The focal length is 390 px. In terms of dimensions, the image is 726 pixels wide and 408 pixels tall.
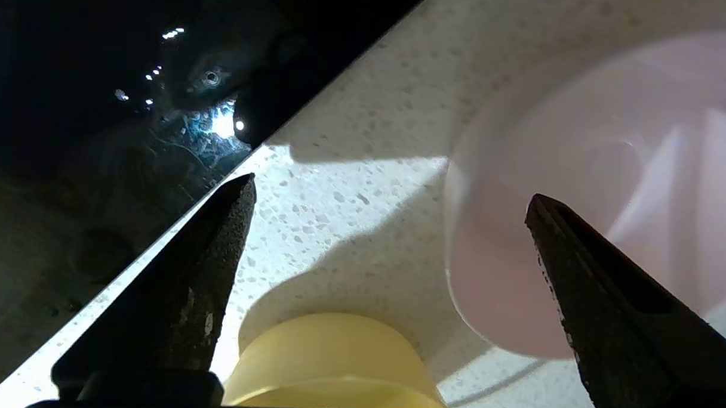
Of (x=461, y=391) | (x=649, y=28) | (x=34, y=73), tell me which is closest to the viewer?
(x=34, y=73)

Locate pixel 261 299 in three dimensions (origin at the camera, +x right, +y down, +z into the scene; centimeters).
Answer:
(-5.0, 4.7, 19.0)

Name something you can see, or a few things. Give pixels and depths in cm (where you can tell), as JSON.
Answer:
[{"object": "yellow bowl", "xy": [331, 364], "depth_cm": 16.0}, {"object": "pink bowl", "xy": [571, 203]}]

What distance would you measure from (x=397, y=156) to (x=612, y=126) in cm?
9.0

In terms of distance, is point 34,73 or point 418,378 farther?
point 418,378

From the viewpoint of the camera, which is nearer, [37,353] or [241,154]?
[241,154]

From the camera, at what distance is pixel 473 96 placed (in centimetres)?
15.7

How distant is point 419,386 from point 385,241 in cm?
6.5

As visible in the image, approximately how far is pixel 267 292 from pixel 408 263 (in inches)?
2.77

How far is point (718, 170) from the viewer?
0.16 metres

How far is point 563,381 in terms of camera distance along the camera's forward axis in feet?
0.91

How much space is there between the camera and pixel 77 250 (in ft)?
0.52

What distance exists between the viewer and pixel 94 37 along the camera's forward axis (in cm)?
12.1

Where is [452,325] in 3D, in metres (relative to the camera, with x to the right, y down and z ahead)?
(0.051, 0.069, 0.219)

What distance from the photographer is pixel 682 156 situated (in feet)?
0.54

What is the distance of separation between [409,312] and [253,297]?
0.269ft

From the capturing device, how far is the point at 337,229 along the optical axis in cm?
17.6

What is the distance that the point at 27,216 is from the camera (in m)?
0.15
